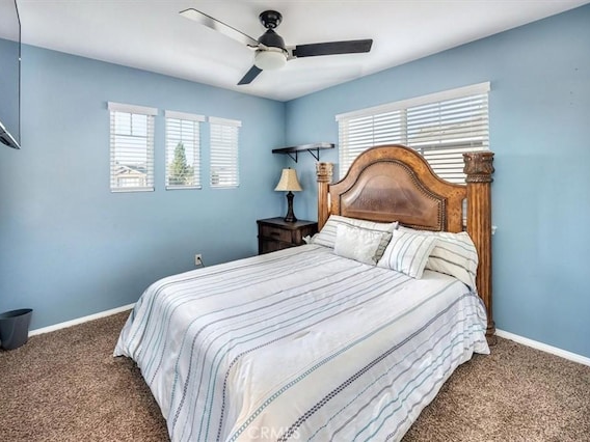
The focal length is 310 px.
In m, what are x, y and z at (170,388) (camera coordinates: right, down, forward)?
(-0.67, 0.90, 1.66)

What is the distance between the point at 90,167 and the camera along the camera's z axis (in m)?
3.06

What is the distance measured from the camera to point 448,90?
286 cm

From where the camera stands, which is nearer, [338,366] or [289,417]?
[289,417]

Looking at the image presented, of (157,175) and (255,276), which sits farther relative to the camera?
(157,175)

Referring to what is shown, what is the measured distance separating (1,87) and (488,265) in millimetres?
3359

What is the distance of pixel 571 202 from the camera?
7.38ft

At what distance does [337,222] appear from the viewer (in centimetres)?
350

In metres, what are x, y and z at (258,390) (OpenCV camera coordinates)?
(-0.14, 0.64, 1.16)

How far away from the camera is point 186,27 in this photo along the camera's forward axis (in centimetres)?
246

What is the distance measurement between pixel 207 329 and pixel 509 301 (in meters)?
2.49

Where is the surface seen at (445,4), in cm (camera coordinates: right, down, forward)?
(105, -152, 215)

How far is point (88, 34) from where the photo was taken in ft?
8.38

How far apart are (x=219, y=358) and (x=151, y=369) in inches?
32.0

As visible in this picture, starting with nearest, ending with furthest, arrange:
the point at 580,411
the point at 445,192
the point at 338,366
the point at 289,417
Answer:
the point at 289,417, the point at 338,366, the point at 580,411, the point at 445,192

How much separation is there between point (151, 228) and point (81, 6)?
6.80ft

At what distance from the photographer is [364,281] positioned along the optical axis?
231 centimetres

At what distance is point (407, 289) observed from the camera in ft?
7.03

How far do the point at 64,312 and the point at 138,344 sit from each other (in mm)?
1407

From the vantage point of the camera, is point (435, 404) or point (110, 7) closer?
point (435, 404)

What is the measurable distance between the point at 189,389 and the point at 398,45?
3.08 metres

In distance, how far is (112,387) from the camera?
6.73 feet

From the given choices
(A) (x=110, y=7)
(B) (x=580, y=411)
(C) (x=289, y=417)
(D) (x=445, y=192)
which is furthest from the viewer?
(D) (x=445, y=192)
